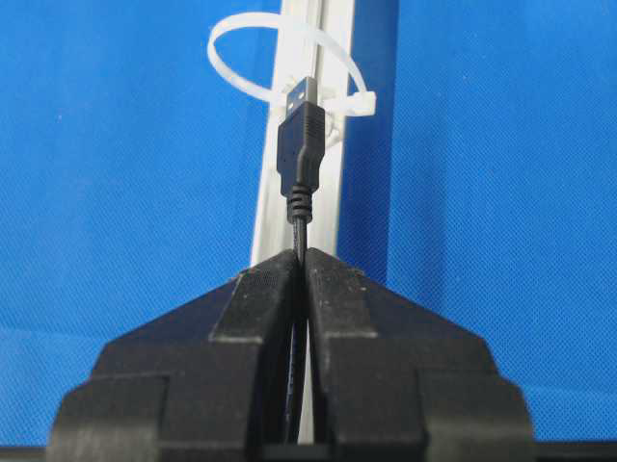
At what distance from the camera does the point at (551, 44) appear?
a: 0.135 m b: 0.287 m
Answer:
b
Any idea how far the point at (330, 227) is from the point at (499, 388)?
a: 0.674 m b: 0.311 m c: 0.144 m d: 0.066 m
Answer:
c
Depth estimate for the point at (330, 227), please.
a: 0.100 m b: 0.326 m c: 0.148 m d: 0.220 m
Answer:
d
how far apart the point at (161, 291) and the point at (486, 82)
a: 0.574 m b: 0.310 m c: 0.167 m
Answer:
c
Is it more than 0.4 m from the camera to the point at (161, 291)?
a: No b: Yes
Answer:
a
